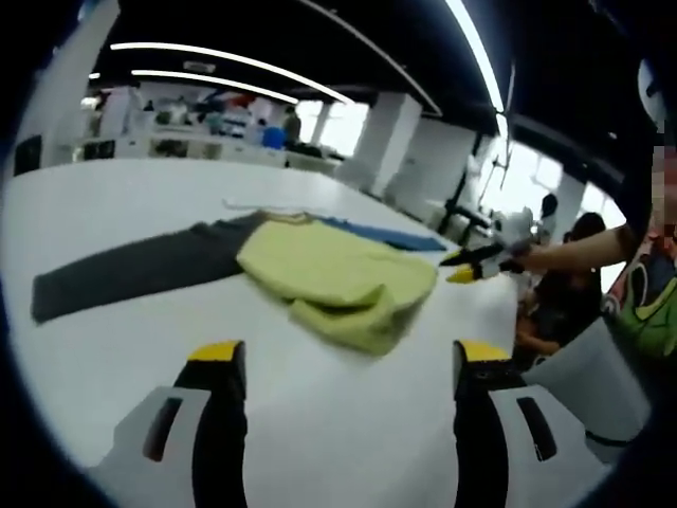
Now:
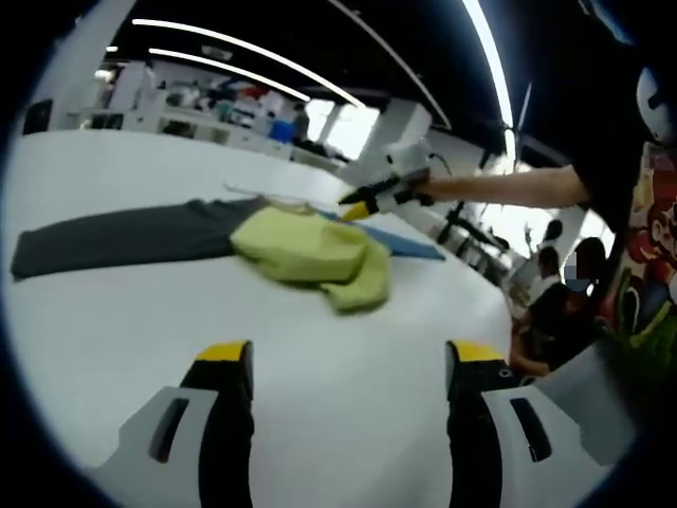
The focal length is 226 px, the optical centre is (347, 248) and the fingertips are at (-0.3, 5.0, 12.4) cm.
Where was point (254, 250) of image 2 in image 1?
[259, 267]
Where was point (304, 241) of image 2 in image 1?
[306, 252]
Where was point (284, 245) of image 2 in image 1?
[287, 258]
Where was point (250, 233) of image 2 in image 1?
[253, 250]
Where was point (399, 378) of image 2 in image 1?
[406, 377]
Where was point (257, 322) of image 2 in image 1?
[263, 339]
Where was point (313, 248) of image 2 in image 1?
[316, 257]
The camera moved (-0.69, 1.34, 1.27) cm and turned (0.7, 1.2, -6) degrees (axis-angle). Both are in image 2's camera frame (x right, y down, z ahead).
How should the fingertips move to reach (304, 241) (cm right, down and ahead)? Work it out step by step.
Match in image 1: (306, 252)
Lens distortion: small
With the camera's turn undone = (306, 252) rotated by (-0.7, -1.2, 6) degrees = (301, 250)
Disparity in y = 250 − 241 = 9 px, too small to triangulate
Depth ≈ 33.0 cm
Right of the camera ≈ -6.4 cm
Down from the camera ≈ -0.9 cm
Offset = (right, down, depth) − fingertips = (-6.4, -0.9, 33.0) − (-0.3, 5.0, 12.4) = (-6.1, -5.9, 20.6) cm
Between the fingers? no
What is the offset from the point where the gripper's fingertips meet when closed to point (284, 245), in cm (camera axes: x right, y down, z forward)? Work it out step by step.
Match in image 1: (287, 258)
Lens distortion: small
With the camera's turn undone = (287, 258) rotated by (-0.7, -1.2, 6) degrees = (281, 254)
Disparity in y = 254 − 245 = 9 px, too small to triangulate
Depth ≈ 29.1 cm
Right of the camera ≈ -8.4 cm
Down from the camera ≈ -0.4 cm
Offset = (right, down, depth) − fingertips = (-8.4, -0.4, 29.1) − (-0.3, 5.0, 12.4) = (-8.1, -5.4, 16.7) cm
Between the fingers? no
